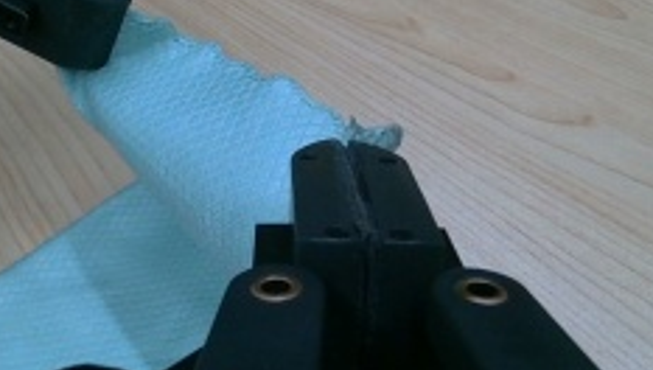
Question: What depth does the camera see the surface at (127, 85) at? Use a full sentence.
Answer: From the lens, the surface at (127, 85) is about 15.2 cm away.

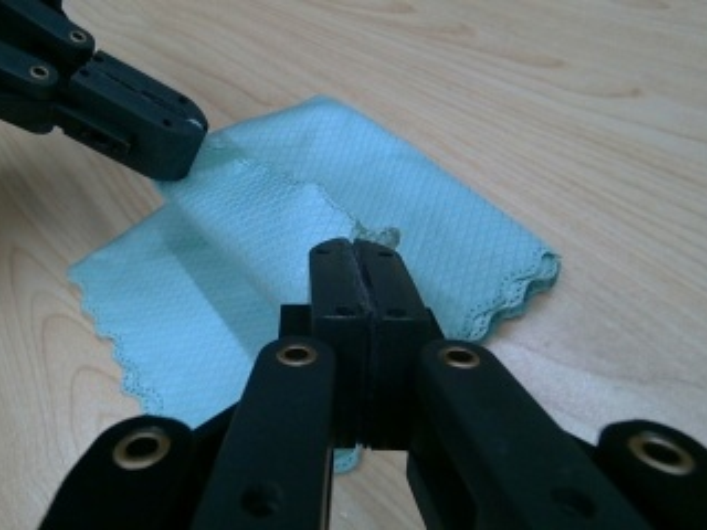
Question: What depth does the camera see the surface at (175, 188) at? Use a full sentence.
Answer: From the lens, the surface at (175, 188) is about 15.6 cm away.

